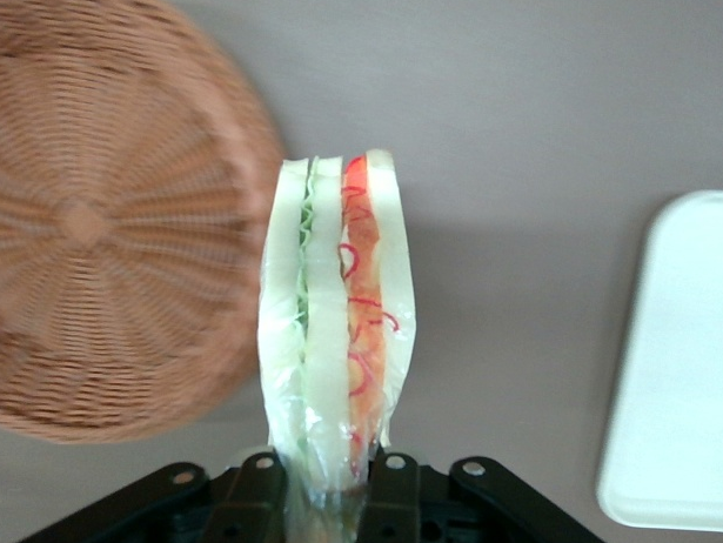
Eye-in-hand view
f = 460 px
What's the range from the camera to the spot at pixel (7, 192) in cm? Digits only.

31.4

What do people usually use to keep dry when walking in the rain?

An umbrella or a raincoat

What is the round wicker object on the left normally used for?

It is normally used for holding or serving things such as bread or fruit.

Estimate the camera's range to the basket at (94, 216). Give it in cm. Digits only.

31.5

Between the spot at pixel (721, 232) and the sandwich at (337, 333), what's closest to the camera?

sandwich at (337, 333)

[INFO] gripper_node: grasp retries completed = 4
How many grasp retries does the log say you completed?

The log says I completed 4 grasp retries.

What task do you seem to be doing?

Picking up or moving a wrapped sandwich

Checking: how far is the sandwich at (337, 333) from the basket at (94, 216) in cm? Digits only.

26.7

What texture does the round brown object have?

A woven wicker texture

